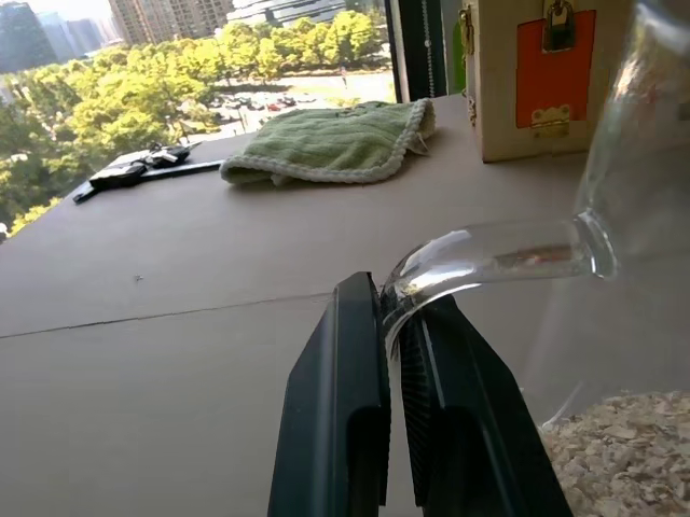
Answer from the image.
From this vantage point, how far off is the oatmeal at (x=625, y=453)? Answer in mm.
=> 122 millimeters
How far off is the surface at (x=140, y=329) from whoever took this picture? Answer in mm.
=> 248 millimeters
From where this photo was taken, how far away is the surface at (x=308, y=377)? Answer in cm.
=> 7 centimeters
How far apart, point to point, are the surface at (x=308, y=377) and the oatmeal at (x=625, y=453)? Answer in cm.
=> 11 centimeters
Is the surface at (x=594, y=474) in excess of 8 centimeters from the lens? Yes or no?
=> yes
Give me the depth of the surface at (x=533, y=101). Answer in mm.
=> 309 millimeters
